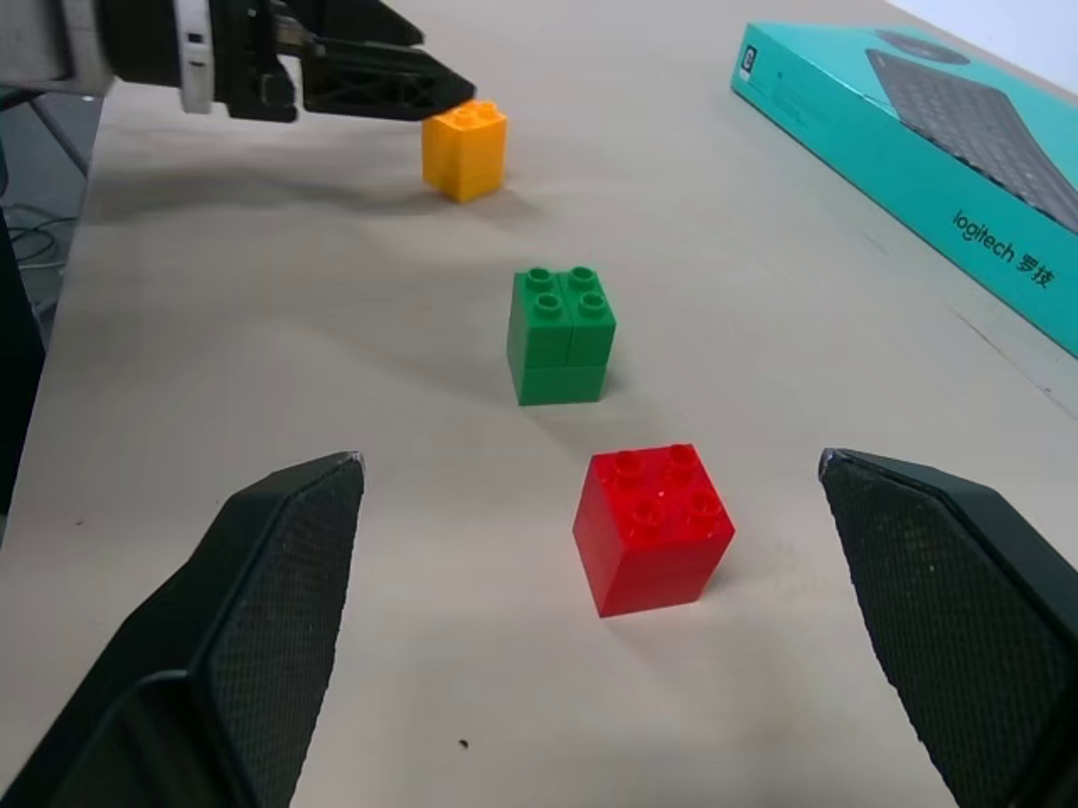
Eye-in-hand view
Input: Any idea how wide the yellow-orange cube near (465,150) is?
Output: about 4.1 cm
Input: which is deeper the red cube near (654,527) or the yellow-orange cube near (465,150)
Output: the yellow-orange cube
Input: What's the distance to the green cube near (561,335) from the camera position?
Output: about 21.6 cm
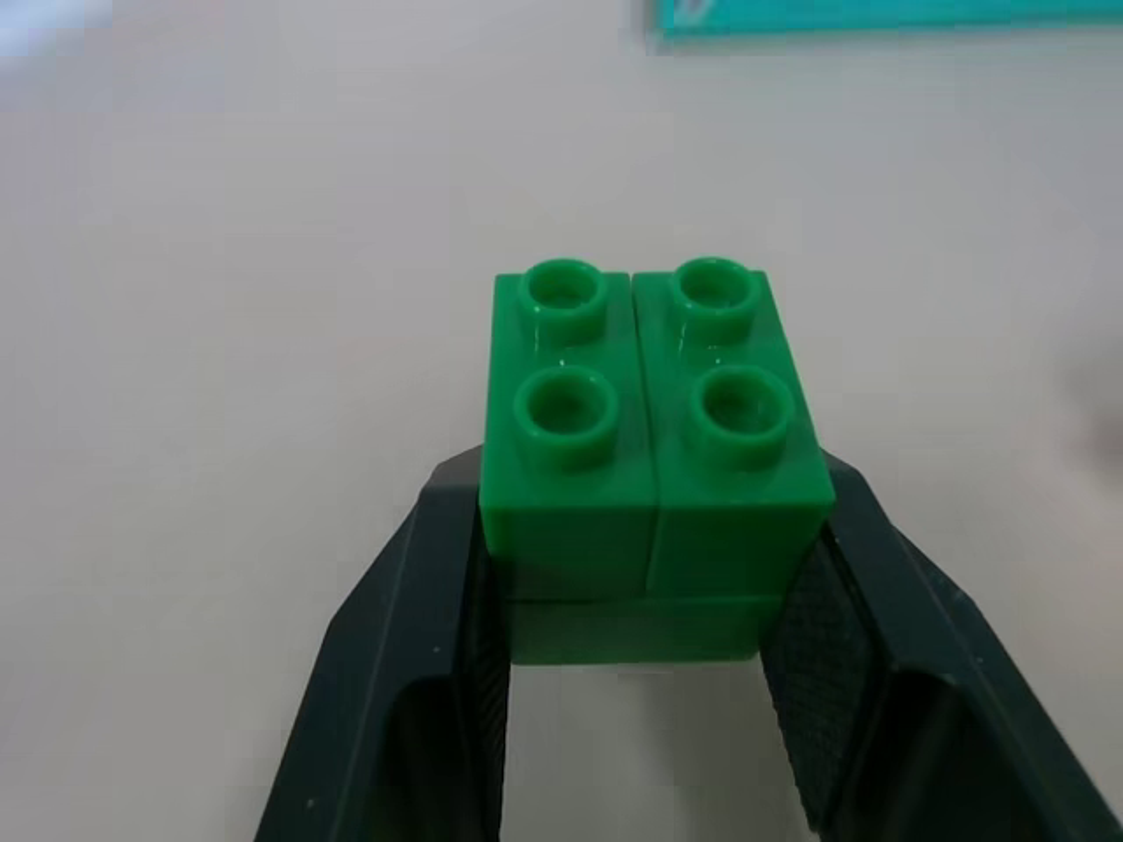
Input: Any idea how wide the green cube is?
Output: about 3.3 cm
Input: What's the distance to the green cube from the camera position?
Output: about 6.9 cm
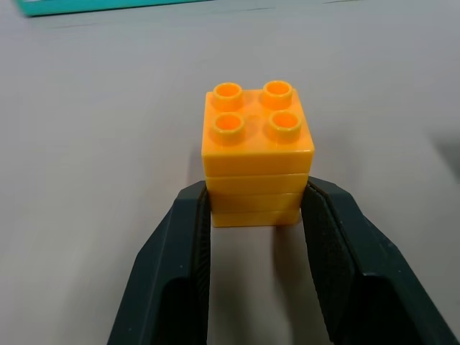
Input: What's the distance to the yellow-orange cube from the camera position?
Output: about 7.8 cm
